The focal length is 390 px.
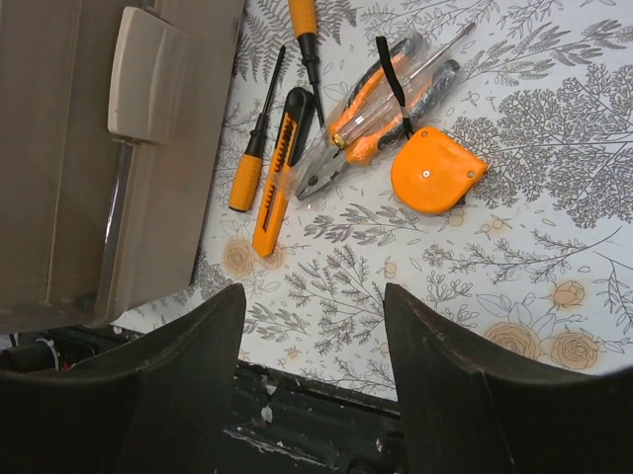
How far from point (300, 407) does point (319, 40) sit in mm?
345

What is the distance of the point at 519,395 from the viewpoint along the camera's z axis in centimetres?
5.0

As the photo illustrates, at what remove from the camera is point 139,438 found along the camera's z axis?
63 mm

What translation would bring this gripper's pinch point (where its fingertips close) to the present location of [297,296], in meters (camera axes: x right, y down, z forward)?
(-0.017, 0.034, 0.222)

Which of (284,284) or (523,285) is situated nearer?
(523,285)

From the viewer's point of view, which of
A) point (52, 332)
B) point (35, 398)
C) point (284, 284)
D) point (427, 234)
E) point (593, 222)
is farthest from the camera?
point (52, 332)

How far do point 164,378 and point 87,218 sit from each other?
0.990ft

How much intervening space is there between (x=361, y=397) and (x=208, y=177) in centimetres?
26.2

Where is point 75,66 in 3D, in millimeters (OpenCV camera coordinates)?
(-167, -121, 265)

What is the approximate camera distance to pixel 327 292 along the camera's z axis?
356 millimetres

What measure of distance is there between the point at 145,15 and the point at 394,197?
22.8cm

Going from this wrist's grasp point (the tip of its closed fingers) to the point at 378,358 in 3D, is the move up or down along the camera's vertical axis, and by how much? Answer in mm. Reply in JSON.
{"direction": "down", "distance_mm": 83}

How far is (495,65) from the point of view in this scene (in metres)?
0.281

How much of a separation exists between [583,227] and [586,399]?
268 mm

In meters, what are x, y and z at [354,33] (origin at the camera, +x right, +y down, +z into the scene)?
(0.032, -0.178, 0.330)

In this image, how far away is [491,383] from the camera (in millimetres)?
58

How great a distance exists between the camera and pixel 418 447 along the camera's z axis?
100 millimetres

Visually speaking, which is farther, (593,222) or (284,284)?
(284,284)

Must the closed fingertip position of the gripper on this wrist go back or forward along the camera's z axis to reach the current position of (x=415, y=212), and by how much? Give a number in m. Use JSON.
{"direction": "forward", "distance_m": 0.165}

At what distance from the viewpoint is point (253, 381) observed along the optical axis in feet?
1.331

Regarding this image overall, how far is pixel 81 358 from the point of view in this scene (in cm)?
54.2

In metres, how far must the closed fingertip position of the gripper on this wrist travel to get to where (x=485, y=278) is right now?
0.193

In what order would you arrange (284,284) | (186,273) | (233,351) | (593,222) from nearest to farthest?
(233,351) → (593,222) → (284,284) → (186,273)

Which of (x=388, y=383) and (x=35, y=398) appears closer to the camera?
(x=35, y=398)

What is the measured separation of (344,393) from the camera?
1.165 feet

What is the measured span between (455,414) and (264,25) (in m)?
0.392

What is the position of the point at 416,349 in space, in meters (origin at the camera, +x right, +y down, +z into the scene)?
(0.026, 0.028, 0.100)
